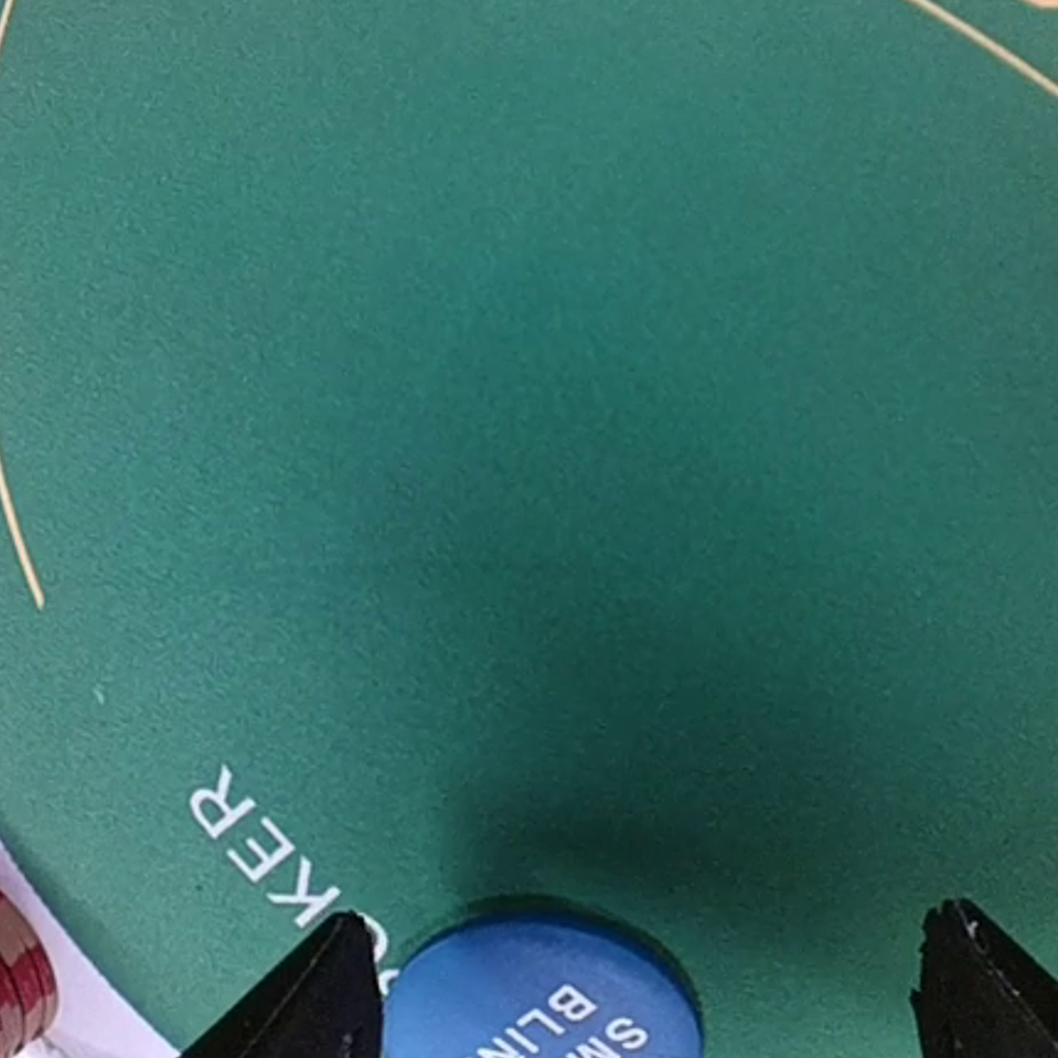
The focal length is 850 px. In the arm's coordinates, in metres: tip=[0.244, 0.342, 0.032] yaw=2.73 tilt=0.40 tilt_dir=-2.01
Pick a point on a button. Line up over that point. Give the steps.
Button: pixel (525, 1019)
Where the gripper would land: (650, 891)
Offset right in the image ≈ -0.019 m
Offset up in the image ≈ -0.020 m
Image right, in the arm's axes = (cos(yaw), sin(yaw)) = (cos(2.73), sin(2.73)) = (-0.916, 0.400)
Image up, in the arm's axes = (-sin(yaw), cos(yaw)) = (-0.400, -0.916)
Move = offset right × image right + offset up × image up = -0.019 × (-0.916, 0.400) + (-0.020) × (-0.400, -0.916) = (0.025, 0.011) m
New position = tip + move = (0.244, 0.342) + (0.025, 0.011) = (0.269, 0.353) m
Length of the move = √(0.025² + 0.011²) = 0.027 m
Lined up already (within 0.02 m)? 0.027 ≥ 0.02, so no
